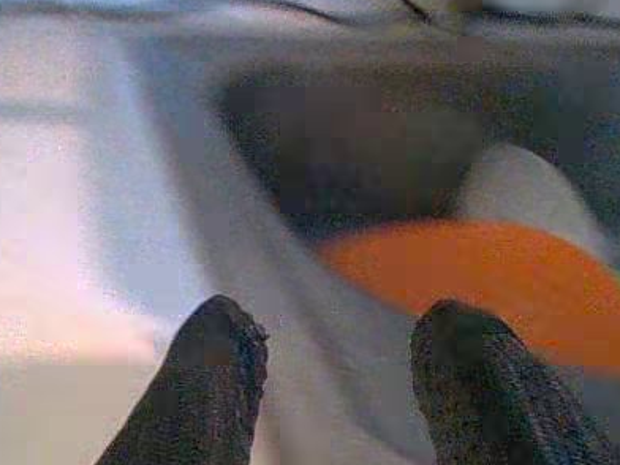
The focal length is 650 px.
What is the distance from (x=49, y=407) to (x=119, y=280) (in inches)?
2.36

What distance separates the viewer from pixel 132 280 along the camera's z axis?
8.34 inches

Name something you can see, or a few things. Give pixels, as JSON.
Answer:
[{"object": "orange plate", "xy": [502, 274]}]

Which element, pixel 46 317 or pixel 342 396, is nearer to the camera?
pixel 342 396

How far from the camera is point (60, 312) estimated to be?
194 millimetres

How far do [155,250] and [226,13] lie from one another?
1.161 ft

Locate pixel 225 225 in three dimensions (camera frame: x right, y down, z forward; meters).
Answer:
(-0.033, -0.002, 0.249)

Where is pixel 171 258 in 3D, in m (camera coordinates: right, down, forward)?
(-0.050, 0.010, 0.227)

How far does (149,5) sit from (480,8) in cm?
26.7

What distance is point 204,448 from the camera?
65mm

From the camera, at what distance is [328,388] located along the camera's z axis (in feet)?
0.529

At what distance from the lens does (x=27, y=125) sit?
12.86 inches

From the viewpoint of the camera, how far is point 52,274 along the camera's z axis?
8.32 inches

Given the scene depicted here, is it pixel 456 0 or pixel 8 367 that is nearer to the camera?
pixel 8 367

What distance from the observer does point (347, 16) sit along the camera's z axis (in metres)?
0.560

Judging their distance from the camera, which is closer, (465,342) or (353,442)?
(465,342)

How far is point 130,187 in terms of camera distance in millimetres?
277

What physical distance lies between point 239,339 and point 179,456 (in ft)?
0.087
